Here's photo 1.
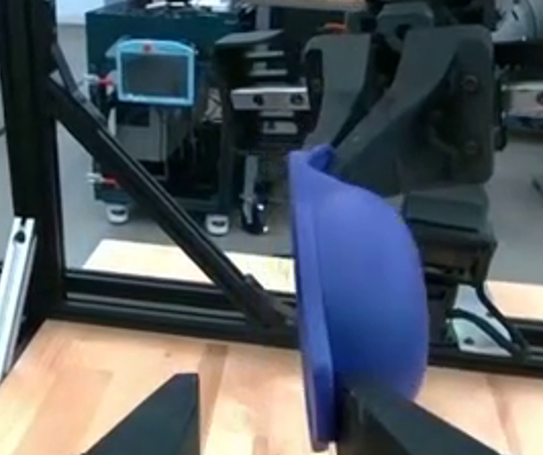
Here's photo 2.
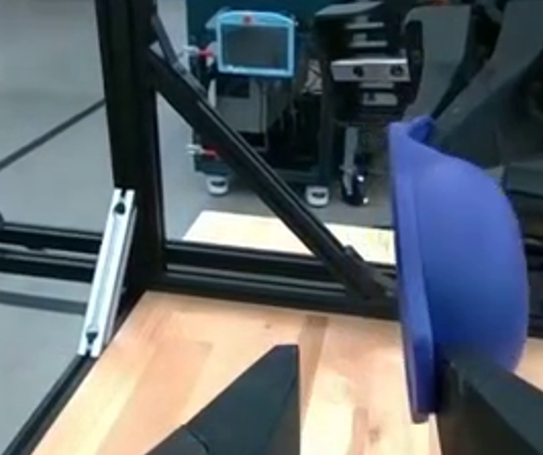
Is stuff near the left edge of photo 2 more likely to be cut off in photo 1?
Yes

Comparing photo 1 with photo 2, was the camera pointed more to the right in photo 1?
Yes

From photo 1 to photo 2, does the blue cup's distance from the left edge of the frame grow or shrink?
Grow

